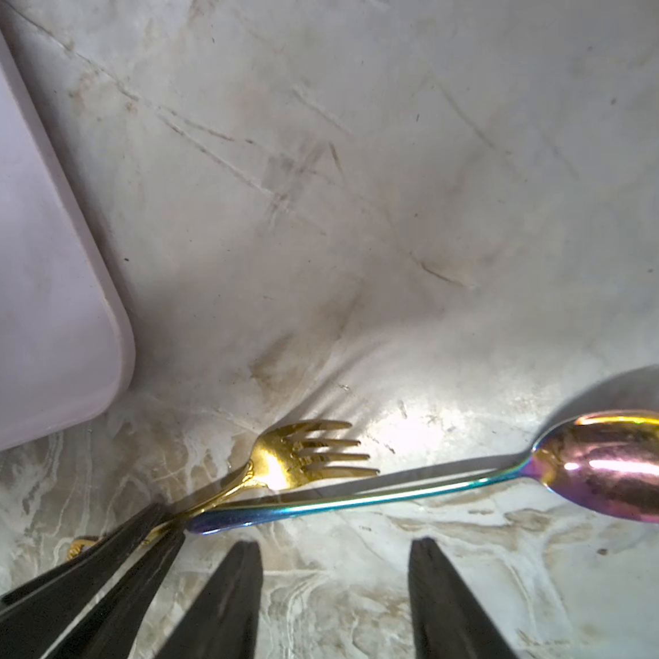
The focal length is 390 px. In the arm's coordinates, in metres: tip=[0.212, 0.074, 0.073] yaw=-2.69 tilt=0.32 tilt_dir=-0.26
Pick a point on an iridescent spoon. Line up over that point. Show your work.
Iridescent spoon: at (639, 465)
Going straight down, the gripper lands at: (379, 436)
Gap right in the image: about 0.083 m
Gap up in the image: about 0.010 m (measured in the arm's xy plane; from this camera angle, the point appears below the landing spot)
Image right, in the arm's axes = (cos(yaw), sin(yaw)) = (cos(-2.69), sin(-2.69)) = (-0.900, -0.436)
Image up, in the arm's axes = (-sin(yaw), cos(yaw)) = (0.436, -0.900)
Move = gap right * image right + gap up * image up = 0.083 * (-0.900, -0.436) + 0.010 * (0.436, -0.900) = (-0.070, -0.045) m
Target = tip + move = (0.212, 0.074) + (-0.070, -0.045) = (0.142, 0.029) m
Distance to move = sqrt((-0.070)^2 + (-0.045)^2) = 0.083 m
Lined up before moving (within 0.02 m)? 0.083 >= 0.02, so no
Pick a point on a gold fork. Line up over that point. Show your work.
Gold fork: at (293, 455)
Going straight down, the gripper lands at: (379, 436)
Gap right in the image: about -0.035 m
Gap up in the image: about -0.011 m
Image right, in the arm's axes = (cos(yaw), sin(yaw)) = (cos(-2.69), sin(-2.69)) = (-0.900, -0.436)
Image up, in the arm's axes = (-sin(yaw), cos(yaw)) = (0.436, -0.900)
Move = gap right * image right + gap up * image up = -0.035 * (-0.900, -0.436) + (-0.011) * (0.436, -0.900) = (0.027, 0.025) m
Target = tip + move = (0.212, 0.074) + (0.027, 0.025) = (0.239, 0.099) m
Distance to move = sqrt(0.027^2 + 0.025^2) = 0.037 m
Lined up before moving (within 0.02 m)? 0.037 >= 0.02, so no
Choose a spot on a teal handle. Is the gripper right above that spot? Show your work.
Teal handle: at (216, 520)
Going straight down, the gripper lands at: (379, 436)
Gap right in the image: about -0.075 m
Gap up in the image: about -0.048 m
Image right, in the arm's axes = (cos(yaw), sin(yaw)) = (cos(-2.69), sin(-2.69)) = (-0.900, -0.436)
Image up, in the arm's axes = (-sin(yaw), cos(yaw)) = (0.436, -0.900)
Move = gap right * image right + gap up * image up = -0.075 * (-0.900, -0.436) + (-0.048) * (0.436, -0.900) = (0.047, 0.076) m
Target = tip + move = (0.212, 0.074) + (0.047, 0.076) = (0.259, 0.150) m
Distance to move = sqrt(0.047^2 + 0.076^2) = 0.089 m
Lined up (within 0.02 m)? 0.089 >= 0.02, so no
